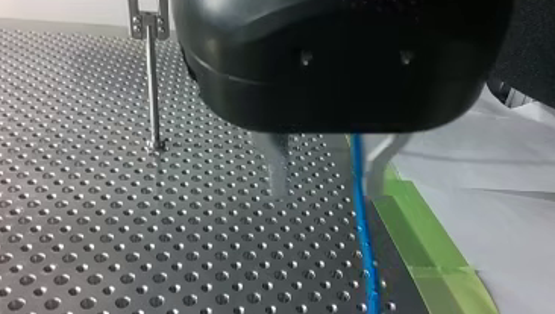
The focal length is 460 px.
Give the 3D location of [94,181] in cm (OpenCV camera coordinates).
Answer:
(-15.2, 2.0, 38.8)

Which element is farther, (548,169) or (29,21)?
(29,21)

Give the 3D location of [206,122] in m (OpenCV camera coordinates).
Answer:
(-0.077, -0.038, 0.504)

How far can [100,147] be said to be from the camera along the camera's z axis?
1.436ft

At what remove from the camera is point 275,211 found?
14.80 inches

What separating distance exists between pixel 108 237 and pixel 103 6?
99.7cm

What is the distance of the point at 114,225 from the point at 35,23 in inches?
21.15

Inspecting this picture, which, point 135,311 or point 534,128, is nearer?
point 135,311

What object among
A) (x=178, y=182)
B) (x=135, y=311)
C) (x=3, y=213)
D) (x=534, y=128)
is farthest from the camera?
(x=534, y=128)

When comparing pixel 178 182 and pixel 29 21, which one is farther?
pixel 29 21

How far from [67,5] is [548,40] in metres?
1.056

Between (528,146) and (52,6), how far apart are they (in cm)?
110.9

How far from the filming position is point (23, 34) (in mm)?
688

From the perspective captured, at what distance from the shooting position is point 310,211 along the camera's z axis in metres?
0.381

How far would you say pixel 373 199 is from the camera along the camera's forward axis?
0.407 metres

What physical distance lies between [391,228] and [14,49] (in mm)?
552

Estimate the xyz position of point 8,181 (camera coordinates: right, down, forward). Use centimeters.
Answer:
(-21.7, 2.0, 37.8)

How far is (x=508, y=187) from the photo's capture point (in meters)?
0.464

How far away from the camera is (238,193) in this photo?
0.393 metres

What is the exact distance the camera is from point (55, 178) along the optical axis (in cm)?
38.7

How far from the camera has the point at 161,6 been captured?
0.385 meters

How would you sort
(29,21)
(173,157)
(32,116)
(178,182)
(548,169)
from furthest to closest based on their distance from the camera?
(29,21), (548,169), (32,116), (173,157), (178,182)

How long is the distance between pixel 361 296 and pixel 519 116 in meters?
0.514
